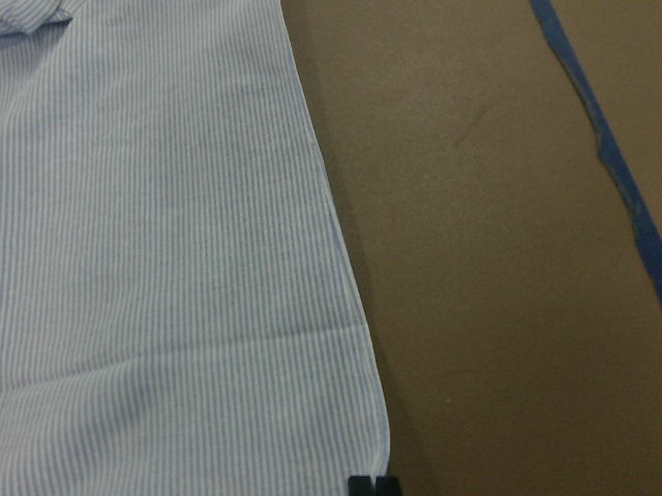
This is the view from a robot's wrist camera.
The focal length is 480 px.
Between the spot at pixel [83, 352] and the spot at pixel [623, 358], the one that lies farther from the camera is the spot at pixel [83, 352].
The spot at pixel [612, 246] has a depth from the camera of 18 centimeters.
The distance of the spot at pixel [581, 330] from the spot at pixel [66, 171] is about 24 centimeters.
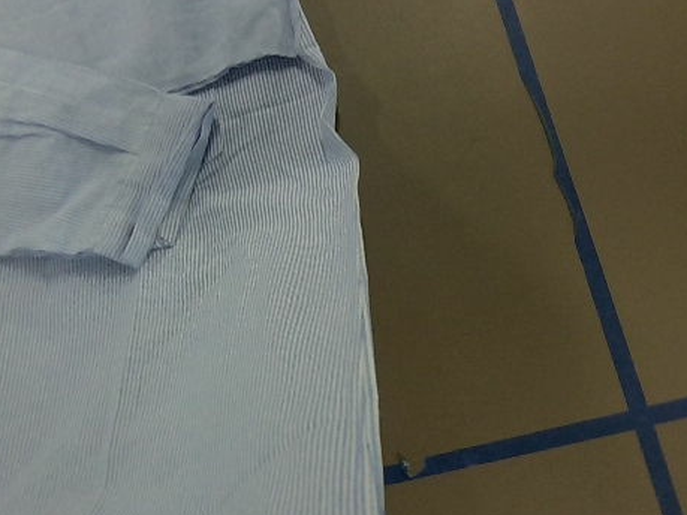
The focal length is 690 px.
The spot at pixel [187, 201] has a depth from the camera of 37 centimeters.
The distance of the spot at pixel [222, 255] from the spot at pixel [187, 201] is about 4 centimeters.
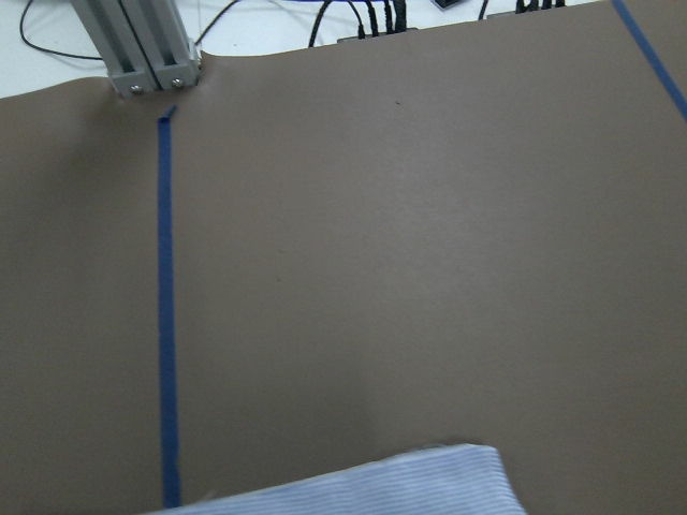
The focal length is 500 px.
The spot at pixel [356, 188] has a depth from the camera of 36 centimeters.
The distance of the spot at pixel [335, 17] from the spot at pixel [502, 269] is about 42 centimeters.
